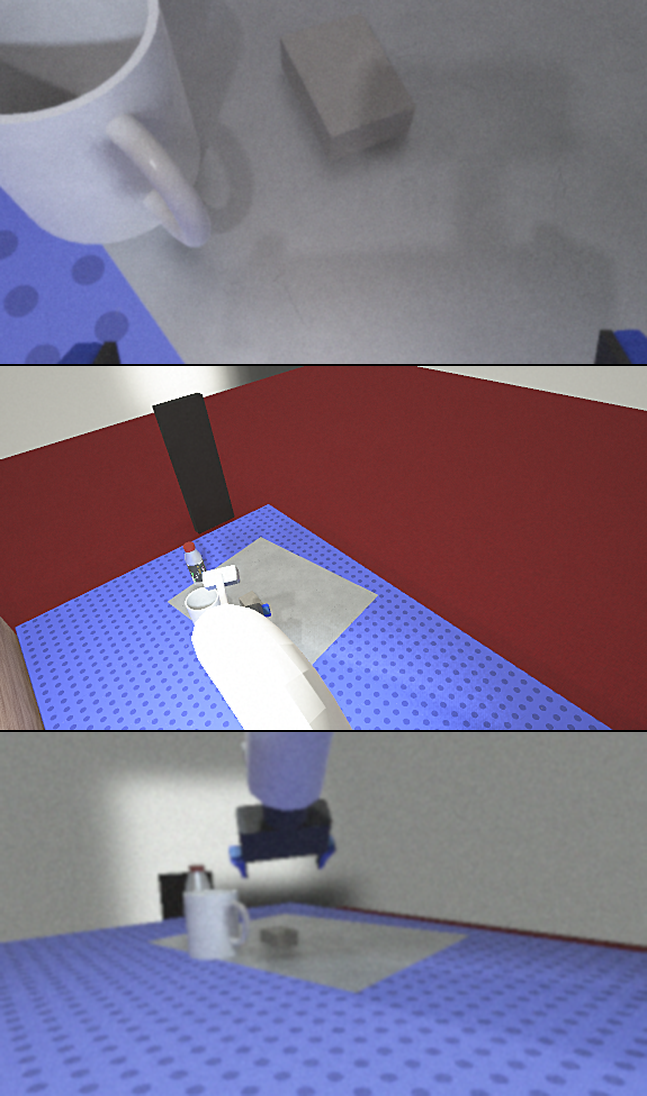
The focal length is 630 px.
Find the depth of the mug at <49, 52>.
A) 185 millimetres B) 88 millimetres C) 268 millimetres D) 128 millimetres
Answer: C)
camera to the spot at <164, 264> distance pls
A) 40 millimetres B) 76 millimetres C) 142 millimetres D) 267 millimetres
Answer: D)
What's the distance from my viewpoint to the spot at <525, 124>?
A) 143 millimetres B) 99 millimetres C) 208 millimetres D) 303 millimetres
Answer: D)
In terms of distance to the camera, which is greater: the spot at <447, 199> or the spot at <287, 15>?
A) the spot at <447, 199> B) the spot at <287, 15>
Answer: B)
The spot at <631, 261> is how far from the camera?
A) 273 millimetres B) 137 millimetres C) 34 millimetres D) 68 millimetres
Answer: A)
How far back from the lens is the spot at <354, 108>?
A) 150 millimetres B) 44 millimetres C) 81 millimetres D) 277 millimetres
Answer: D)
